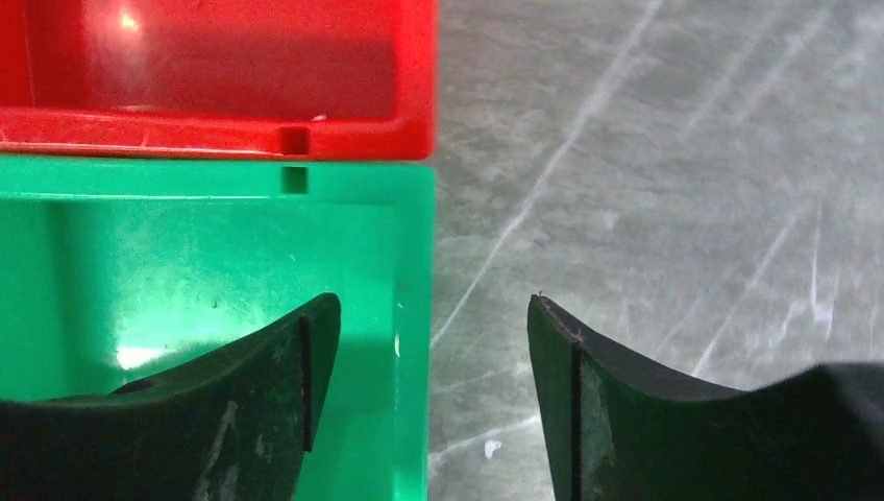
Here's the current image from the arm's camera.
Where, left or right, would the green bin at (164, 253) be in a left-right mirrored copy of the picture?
right
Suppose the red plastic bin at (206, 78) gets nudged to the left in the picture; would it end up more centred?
no
